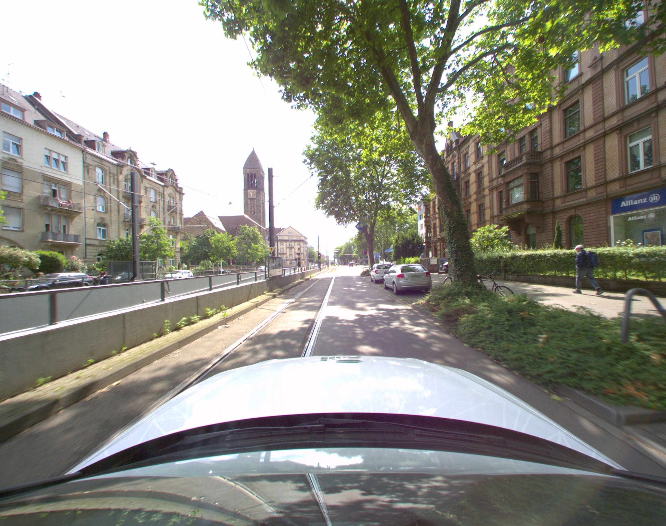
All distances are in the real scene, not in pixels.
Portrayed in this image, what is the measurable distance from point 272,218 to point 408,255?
29.3 metres

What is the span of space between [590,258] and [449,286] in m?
5.36

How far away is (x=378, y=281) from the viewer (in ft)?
66.9

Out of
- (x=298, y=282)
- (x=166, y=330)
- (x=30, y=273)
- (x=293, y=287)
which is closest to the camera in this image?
(x=166, y=330)

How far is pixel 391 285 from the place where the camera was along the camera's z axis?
1240 cm

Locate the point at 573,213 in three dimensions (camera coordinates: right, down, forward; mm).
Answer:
(16043, -3225, 16945)

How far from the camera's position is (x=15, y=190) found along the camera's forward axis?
78.2ft

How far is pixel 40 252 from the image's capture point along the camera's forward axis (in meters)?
23.5

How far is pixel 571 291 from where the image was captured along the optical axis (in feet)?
30.1

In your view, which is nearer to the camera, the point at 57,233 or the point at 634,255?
the point at 634,255

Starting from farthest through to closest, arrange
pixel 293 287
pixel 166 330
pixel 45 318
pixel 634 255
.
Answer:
pixel 293 287 → pixel 45 318 → pixel 634 255 → pixel 166 330

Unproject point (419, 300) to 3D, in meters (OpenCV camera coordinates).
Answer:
(2.92, 1.36, 8.91)

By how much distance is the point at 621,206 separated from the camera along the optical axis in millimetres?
13975

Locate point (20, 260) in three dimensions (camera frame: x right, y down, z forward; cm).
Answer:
(-2461, -5, 1935)

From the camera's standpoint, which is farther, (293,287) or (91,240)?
(91,240)

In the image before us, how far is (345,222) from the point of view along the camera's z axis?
3356 centimetres

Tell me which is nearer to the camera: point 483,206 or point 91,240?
point 483,206

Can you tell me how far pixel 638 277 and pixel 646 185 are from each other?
774 centimetres

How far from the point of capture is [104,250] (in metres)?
32.5

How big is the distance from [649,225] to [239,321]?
20.8 meters

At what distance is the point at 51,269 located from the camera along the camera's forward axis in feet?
77.4

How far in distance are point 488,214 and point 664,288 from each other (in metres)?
20.4

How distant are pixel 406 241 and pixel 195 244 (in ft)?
176
